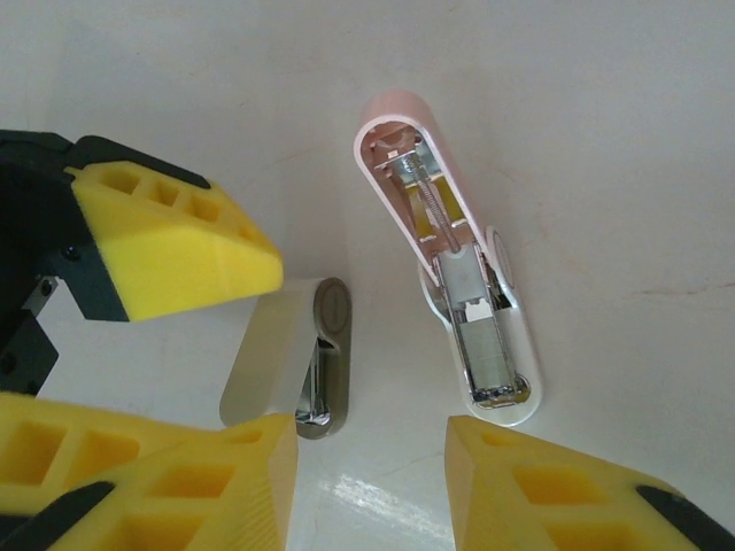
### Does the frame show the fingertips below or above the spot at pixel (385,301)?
below

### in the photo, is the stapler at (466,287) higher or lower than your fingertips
higher

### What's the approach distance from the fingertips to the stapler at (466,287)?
about 2.5in

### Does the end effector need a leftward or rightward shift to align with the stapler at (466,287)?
right

